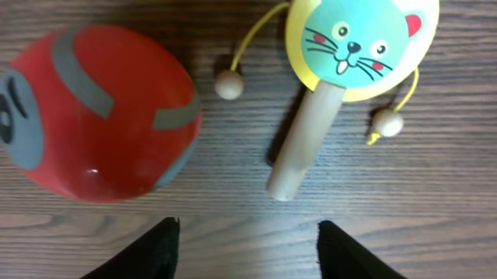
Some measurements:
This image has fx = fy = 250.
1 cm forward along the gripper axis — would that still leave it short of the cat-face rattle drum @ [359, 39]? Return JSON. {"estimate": true}
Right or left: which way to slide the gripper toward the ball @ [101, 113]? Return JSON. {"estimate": "left"}
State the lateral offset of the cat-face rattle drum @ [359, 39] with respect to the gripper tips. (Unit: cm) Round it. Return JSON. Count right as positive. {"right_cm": 4}
